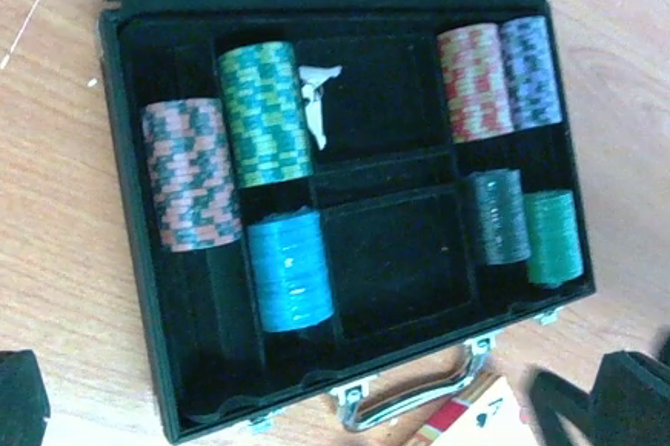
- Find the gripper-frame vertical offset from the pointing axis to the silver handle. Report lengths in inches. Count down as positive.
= +7.5
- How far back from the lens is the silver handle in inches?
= 13.0
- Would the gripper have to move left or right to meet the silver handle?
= right
